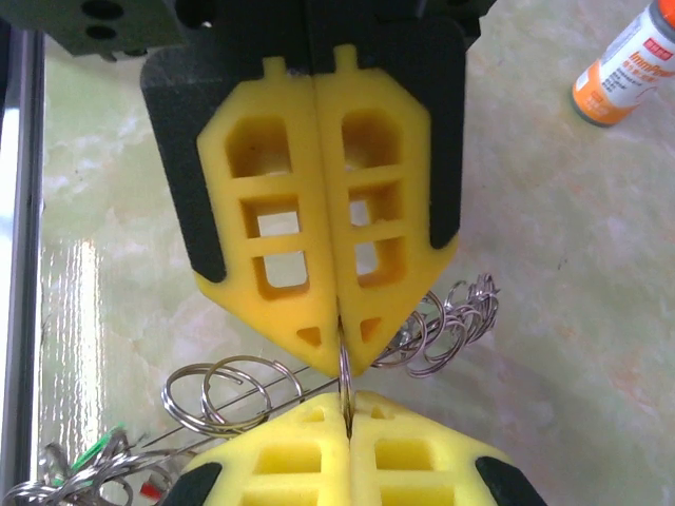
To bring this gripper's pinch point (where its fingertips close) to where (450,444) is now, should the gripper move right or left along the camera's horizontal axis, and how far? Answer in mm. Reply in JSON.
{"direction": "right", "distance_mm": 17}

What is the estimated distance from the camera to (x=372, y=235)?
0.08m

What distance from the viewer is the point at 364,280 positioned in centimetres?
8.7

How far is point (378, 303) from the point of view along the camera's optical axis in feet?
0.28

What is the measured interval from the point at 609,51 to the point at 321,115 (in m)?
0.36

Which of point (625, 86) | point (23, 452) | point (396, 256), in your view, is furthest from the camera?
point (625, 86)

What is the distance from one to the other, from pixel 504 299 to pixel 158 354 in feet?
0.72

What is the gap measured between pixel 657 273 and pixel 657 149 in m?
0.13

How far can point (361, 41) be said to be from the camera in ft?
0.22

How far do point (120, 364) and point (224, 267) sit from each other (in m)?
0.18

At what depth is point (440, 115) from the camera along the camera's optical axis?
7.2 cm

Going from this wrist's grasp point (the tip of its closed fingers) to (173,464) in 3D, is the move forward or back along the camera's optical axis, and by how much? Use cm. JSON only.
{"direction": "forward", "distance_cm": 11.0}

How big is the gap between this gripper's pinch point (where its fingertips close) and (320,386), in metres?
0.15

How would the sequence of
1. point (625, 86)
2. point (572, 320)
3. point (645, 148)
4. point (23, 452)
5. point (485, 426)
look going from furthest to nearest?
point (645, 148) → point (625, 86) → point (572, 320) → point (485, 426) → point (23, 452)

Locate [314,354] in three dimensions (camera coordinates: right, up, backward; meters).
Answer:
(-0.005, -0.021, -0.086)

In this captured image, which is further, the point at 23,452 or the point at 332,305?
the point at 23,452

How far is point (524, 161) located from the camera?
12.86 inches

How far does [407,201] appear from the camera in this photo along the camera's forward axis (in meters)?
0.08

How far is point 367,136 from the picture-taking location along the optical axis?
0.08 meters

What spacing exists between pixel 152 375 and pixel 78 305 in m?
0.06

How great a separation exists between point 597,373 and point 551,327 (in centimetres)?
4.2

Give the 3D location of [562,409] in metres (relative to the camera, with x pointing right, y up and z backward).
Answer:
(0.140, -0.098, -0.256)

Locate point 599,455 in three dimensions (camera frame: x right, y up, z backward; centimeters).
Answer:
(15.9, -12.4, -25.0)

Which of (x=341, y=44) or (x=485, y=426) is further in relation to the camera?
(x=485, y=426)

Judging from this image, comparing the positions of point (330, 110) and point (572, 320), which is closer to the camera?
point (330, 110)

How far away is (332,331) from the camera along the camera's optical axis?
0.276 ft

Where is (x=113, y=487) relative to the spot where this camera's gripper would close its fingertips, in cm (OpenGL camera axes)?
(-11.1, -7.6, -10.2)
